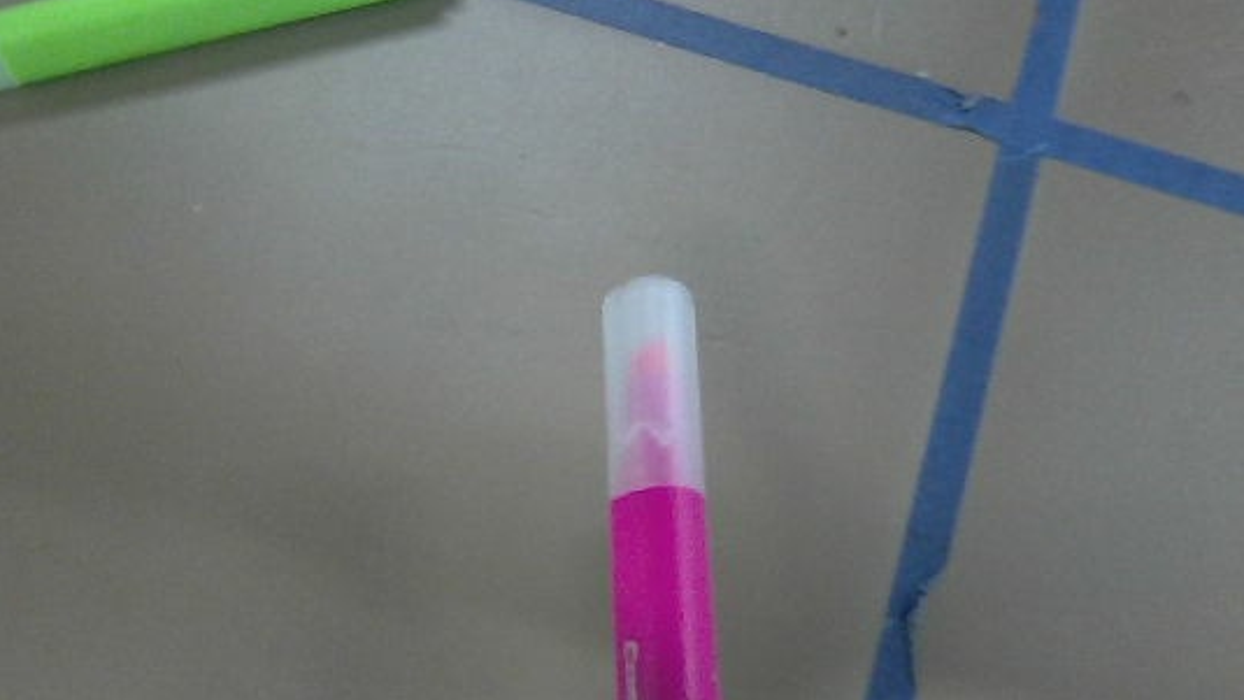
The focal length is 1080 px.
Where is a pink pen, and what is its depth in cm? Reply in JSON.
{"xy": [663, 568], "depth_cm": 16.2}
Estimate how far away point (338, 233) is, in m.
0.233
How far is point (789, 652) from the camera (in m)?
0.218
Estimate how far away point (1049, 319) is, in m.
0.235
